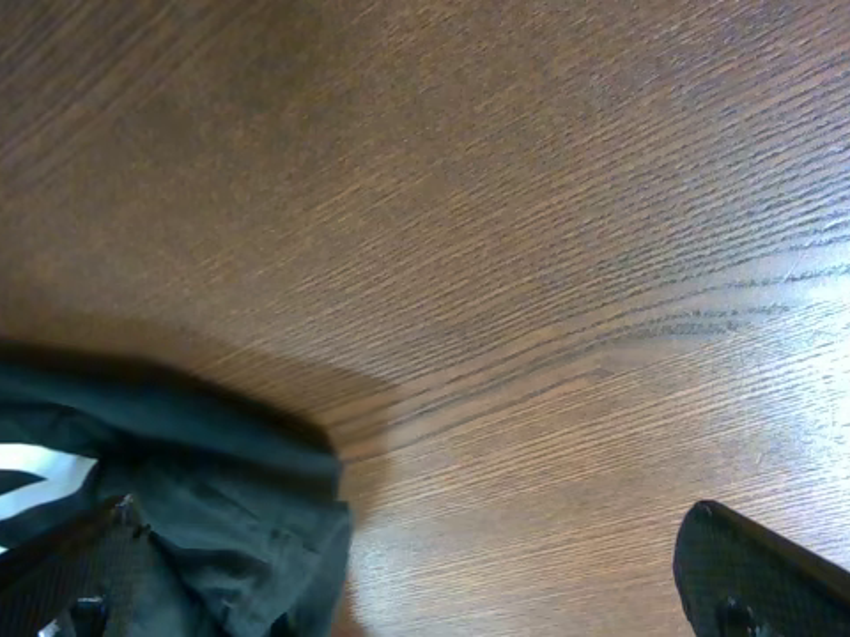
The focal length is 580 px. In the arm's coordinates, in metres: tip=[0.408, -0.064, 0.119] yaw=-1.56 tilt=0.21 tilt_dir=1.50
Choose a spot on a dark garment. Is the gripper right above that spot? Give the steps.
Dark garment: pixel (32, 443)
Spot straight below the gripper: (484, 275)
Error right in the picture ≈ -0.214 m
Error up in the picture ≈ -0.100 m
Picture right, in the arm's axes = (cos(yaw), sin(yaw)) = (cos(-1.56), sin(-1.56)) = (0.011, -1.000)
Picture up, in the arm's axes = (-sin(yaw), cos(yaw)) = (1.000, 0.011)
Move = error right · picture right + error up · picture up = -0.214 · (0.011, -1.000) + (-0.100) · (1.000, 0.011) = (-0.102, 0.213) m
Target = tip + move = (0.408, -0.064) + (-0.102, 0.213) = (0.306, 0.149) m
Length of the move = √((-0.102)² + 0.213²) = 0.236 m
Lined up (within 0.02 m)? 0.236 ≥ 0.02, so no
